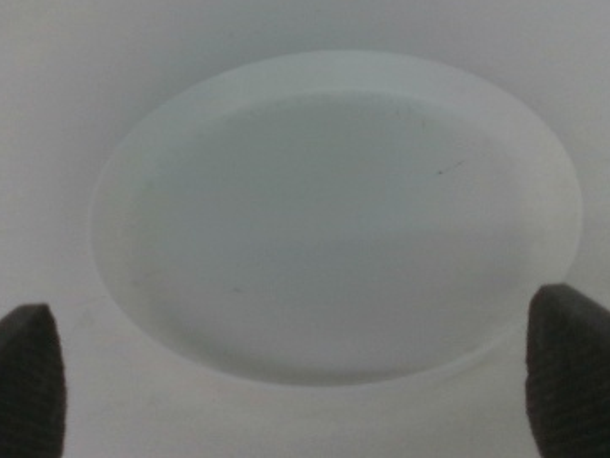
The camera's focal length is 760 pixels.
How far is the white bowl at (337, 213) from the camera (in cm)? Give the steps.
Actual span ~ 18.5 cm
Opposite edges: (93, 218), (580, 218)
Span in the image = 580 - 93 = 487 px
Distance = focal length * actual span / span in the image = 760 * 18.5 / 487 = 28.9 cm
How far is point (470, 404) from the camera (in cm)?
23.6
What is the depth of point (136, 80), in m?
0.408
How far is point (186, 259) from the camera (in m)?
0.297
